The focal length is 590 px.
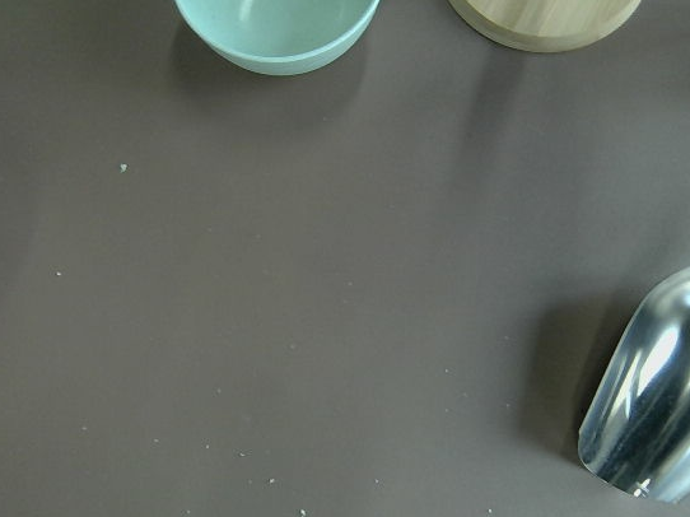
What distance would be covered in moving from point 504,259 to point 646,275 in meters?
0.09

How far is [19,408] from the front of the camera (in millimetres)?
374

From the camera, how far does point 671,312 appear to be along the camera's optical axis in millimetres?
343

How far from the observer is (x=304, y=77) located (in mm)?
411

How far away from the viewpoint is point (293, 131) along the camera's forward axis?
403mm

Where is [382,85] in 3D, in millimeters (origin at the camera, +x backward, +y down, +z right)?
(-407, -118, 26)

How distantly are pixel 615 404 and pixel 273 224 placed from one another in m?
0.24

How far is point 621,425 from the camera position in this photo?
341 mm

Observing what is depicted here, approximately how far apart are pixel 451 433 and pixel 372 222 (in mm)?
144

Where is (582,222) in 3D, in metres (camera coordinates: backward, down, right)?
(-0.384, -0.024, 0.156)

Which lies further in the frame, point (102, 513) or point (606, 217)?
point (606, 217)

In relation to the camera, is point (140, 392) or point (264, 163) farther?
point (264, 163)

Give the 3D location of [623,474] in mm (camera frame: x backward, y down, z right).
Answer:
(-340, 127, 164)

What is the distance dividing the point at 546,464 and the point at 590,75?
25.9 cm

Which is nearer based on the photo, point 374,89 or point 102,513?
point 102,513

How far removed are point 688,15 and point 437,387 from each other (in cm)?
31.2

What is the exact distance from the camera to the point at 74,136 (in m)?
0.41

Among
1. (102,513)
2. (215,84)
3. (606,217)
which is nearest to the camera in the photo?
(102,513)

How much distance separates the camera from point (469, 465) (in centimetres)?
35.8

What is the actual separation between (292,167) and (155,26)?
14.4 centimetres

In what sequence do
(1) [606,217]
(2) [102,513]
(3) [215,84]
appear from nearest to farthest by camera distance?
(2) [102,513] < (1) [606,217] < (3) [215,84]

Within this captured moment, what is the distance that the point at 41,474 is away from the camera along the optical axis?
0.37 m

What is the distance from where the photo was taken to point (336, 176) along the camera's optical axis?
39.6 cm
